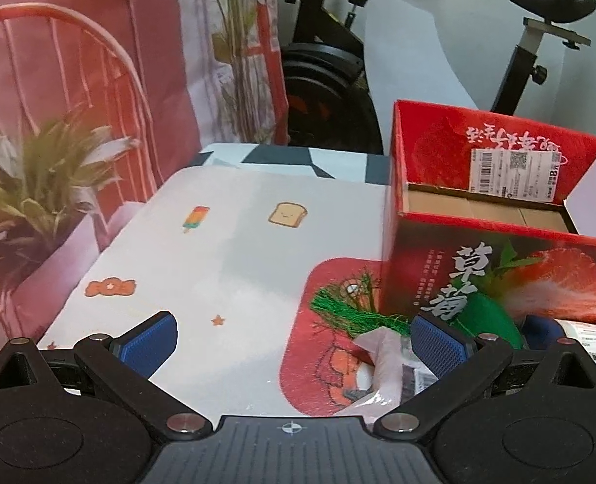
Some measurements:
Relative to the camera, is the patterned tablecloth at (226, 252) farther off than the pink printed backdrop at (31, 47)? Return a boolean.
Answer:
true
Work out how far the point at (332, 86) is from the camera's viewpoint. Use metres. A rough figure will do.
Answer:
0.92 metres
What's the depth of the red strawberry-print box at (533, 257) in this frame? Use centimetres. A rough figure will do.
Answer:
23 centimetres
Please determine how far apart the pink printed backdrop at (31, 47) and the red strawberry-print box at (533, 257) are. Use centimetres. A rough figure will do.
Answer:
46 centimetres
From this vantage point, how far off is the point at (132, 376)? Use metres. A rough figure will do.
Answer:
0.07 metres
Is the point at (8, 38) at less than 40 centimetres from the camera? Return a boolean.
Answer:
true
